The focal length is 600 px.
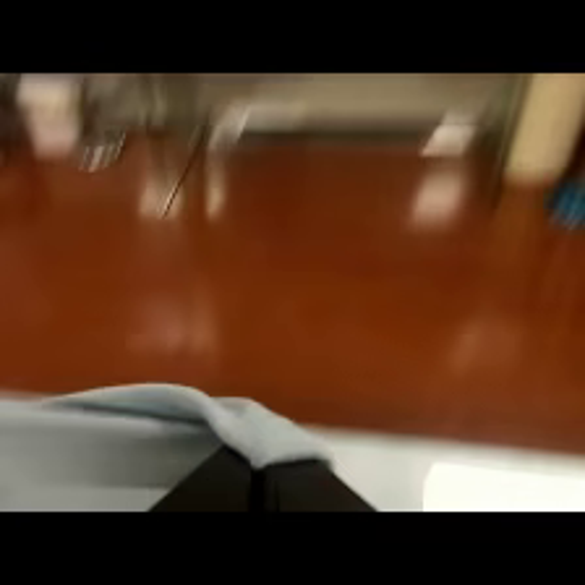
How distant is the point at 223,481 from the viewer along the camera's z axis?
0.481 feet

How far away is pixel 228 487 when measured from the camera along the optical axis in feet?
0.471

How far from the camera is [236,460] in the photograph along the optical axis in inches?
6.30
